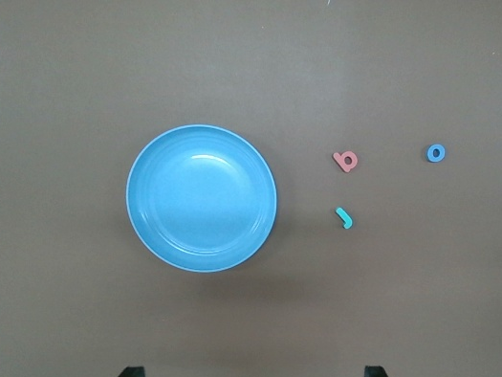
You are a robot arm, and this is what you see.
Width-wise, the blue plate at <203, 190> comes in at 198 millimetres.
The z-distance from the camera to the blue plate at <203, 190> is 509 millimetres.
